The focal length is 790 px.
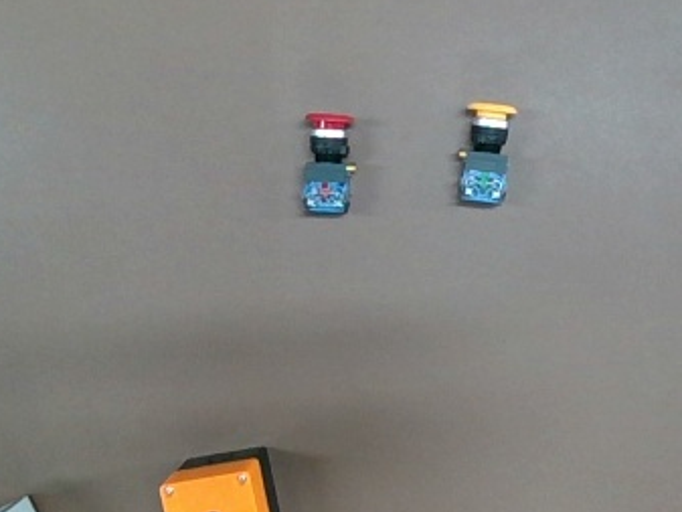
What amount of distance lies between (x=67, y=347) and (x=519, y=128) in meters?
0.417

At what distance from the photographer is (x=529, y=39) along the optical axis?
61.6cm

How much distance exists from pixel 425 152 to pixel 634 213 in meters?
0.176

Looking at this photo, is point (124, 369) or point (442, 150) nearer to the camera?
point (442, 150)

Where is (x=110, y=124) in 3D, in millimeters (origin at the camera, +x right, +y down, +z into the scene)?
(-186, -107, 665)

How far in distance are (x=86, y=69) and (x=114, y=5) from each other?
0.057m

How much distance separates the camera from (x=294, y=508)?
670mm

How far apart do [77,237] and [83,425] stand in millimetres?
160

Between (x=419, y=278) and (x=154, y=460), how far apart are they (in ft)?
0.899

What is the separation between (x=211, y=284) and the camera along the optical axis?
0.664 metres

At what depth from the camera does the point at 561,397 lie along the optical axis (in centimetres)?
63.4

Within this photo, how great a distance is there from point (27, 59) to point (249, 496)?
0.396 meters

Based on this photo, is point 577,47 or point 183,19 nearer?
point 577,47

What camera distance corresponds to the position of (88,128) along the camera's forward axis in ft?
2.192

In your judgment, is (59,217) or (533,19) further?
(59,217)

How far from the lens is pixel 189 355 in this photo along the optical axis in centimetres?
67.1

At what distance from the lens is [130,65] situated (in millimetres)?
659

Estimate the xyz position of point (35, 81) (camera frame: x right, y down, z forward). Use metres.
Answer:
(-0.247, -0.142, 0.671)

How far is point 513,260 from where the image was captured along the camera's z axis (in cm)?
63.1

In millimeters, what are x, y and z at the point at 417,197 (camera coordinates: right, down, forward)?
(63, -48, 637)

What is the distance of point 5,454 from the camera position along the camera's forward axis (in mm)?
698
